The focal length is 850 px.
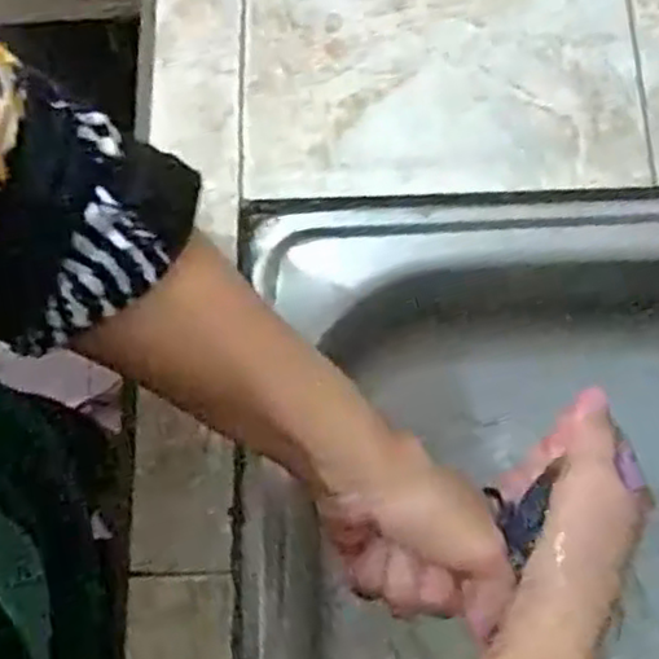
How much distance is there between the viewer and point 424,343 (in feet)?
1.94

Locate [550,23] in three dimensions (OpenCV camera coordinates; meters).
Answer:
(0.142, -0.196, 0.525)

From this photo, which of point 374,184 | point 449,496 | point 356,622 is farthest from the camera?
point 356,622

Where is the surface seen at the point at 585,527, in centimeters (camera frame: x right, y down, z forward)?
(11.9, 9.0, 40.3)

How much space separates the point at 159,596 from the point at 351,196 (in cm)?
24.5

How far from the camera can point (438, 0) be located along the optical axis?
53.3 centimetres

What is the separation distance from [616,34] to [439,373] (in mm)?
256

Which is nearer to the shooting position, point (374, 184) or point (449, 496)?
point (449, 496)

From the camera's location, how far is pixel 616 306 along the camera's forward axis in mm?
564

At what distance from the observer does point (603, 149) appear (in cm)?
50.8

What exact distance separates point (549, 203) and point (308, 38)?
185mm

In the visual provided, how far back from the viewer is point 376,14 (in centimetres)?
53.4

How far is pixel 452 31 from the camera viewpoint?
0.53 metres

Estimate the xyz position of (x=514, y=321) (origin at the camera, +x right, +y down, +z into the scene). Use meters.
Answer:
(0.127, -0.006, 0.583)

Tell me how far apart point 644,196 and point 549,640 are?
0.27 meters

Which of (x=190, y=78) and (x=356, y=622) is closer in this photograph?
(x=190, y=78)

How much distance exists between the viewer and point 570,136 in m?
0.51

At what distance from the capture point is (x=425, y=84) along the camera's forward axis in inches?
20.56

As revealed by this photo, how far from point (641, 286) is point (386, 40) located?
9.04 inches

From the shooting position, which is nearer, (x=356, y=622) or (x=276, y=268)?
(x=276, y=268)

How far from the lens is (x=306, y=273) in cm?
52.9

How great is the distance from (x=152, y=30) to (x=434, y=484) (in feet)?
1.14

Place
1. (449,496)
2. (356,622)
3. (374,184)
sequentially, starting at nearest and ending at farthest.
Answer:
(449,496) → (374,184) → (356,622)
